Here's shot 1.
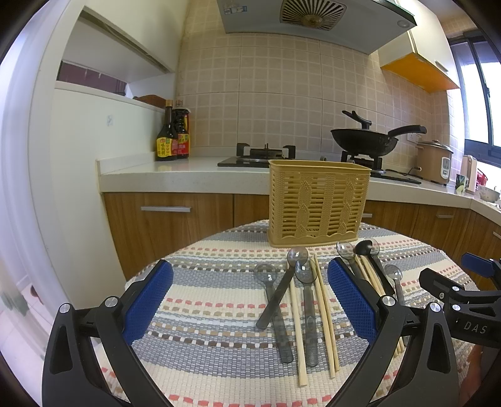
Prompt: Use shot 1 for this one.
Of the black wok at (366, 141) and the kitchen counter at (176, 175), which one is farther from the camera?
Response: The black wok

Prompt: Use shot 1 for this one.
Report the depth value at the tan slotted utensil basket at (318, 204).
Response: About 30.9 cm

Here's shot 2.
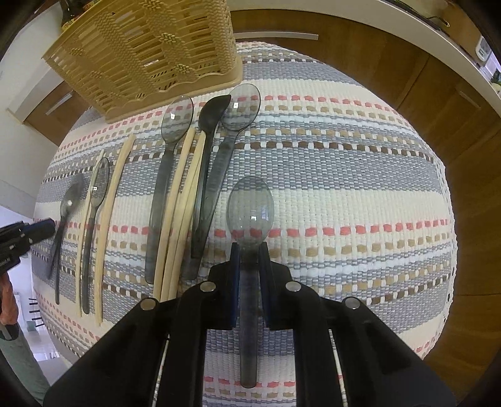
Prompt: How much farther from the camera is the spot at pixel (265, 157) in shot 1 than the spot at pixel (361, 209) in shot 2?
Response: 53.8 cm

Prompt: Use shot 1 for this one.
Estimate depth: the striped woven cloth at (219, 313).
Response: About 19.8 cm

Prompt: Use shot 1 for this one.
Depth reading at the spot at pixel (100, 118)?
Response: About 39.0 cm

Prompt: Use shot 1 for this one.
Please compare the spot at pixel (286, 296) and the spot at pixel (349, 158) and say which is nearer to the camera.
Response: The spot at pixel (286, 296)

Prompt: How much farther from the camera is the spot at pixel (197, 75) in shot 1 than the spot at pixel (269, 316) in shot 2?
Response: 78.2 cm

